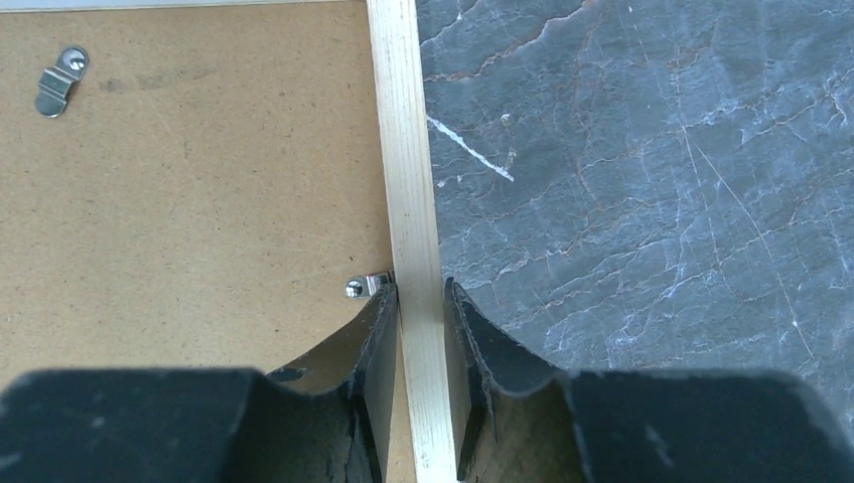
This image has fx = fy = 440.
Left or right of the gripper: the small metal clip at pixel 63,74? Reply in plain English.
Pretty sure it's left.

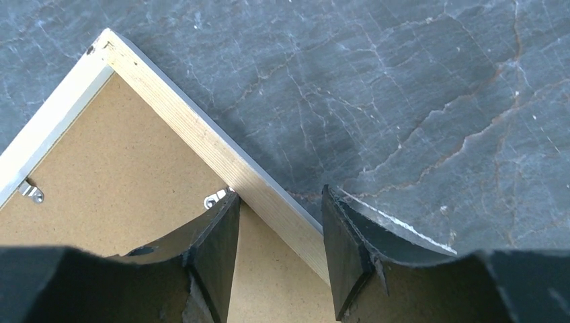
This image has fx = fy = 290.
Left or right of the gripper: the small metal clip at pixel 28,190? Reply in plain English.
Pretty sure it's left.

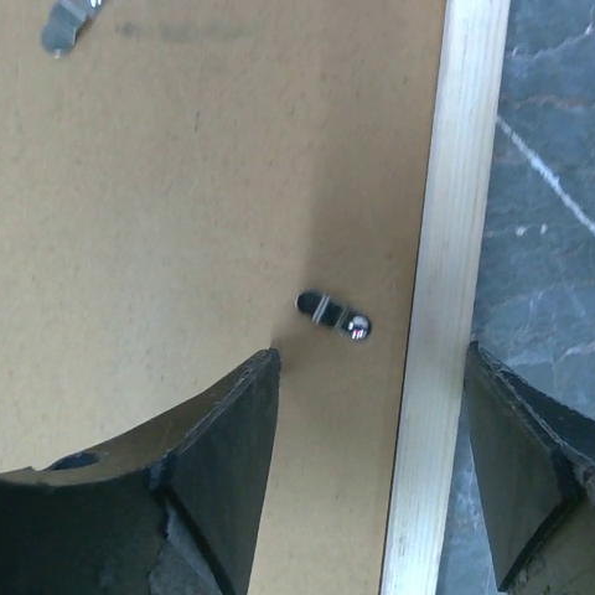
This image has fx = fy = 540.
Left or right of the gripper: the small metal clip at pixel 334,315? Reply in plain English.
Pretty sure it's left.

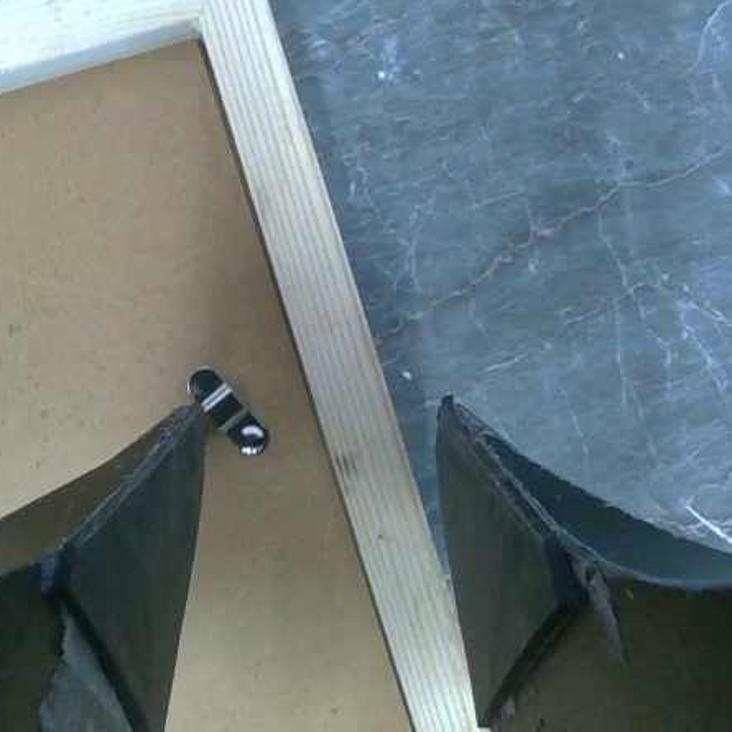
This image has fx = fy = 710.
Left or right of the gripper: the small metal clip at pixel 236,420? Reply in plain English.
Pretty sure it's left.

